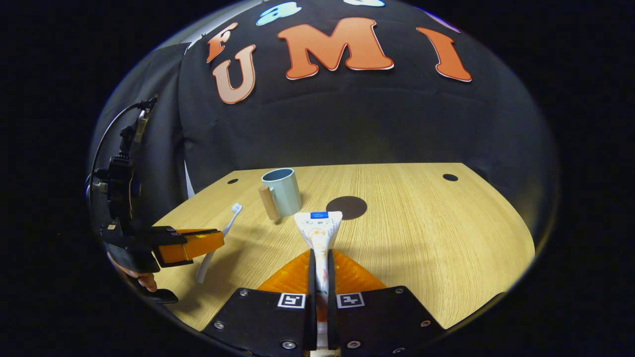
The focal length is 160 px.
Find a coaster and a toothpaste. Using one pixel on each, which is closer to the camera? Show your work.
Coaster: pixel (347, 207), depth ≈ 34.7 cm
Toothpaste: pixel (318, 230), depth ≈ 15.1 cm
Comparison: 15.1 < 34.7
Closer to the camera: toothpaste
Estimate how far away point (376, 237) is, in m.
0.25
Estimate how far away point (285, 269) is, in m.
0.10
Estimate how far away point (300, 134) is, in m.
0.56
